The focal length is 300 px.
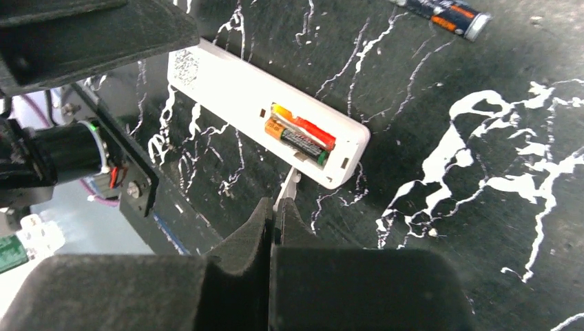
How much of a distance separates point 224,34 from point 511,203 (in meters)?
0.192

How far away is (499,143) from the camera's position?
12.9 centimetres

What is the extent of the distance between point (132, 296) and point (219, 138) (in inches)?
8.32

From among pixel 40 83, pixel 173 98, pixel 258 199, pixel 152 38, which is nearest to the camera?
pixel 40 83

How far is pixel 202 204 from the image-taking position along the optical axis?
275 mm

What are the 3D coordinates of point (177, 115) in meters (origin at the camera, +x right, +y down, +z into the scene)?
(-0.100, -0.046, 0.258)

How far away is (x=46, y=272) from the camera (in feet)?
0.106

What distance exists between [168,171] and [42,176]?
12.1cm

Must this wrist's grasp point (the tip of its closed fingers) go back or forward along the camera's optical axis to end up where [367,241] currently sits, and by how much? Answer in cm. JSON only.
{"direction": "forward", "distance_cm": 3.4}

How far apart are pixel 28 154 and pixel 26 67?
0.220 metres

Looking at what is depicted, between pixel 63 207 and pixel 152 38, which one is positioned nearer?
pixel 152 38

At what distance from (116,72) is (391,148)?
0.281 meters

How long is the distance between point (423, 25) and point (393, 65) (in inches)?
0.81

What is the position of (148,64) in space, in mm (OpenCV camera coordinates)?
(-127, -91, 261)

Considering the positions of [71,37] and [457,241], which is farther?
[457,241]

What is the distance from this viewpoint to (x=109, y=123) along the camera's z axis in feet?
1.096

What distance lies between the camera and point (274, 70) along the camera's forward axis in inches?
7.32

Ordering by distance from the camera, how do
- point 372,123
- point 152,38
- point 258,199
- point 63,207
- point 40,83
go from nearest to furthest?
1. point 40,83
2. point 152,38
3. point 372,123
4. point 258,199
5. point 63,207

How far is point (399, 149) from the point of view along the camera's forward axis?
0.155 meters

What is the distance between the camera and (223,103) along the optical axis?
0.190 metres

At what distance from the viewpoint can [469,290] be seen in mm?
155

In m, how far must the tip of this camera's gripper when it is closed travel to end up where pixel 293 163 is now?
0.032

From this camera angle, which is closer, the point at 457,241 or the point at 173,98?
the point at 457,241

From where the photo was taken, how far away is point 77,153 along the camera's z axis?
313 millimetres

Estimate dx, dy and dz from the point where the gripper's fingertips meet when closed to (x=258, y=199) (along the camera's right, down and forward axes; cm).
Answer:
(-1.8, 0.6, 8.0)

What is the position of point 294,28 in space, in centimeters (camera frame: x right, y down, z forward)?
(0.1, -8.0, 16.9)

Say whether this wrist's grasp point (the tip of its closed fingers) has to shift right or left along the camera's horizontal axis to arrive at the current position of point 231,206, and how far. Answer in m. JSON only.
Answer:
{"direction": "left", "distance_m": 0.043}
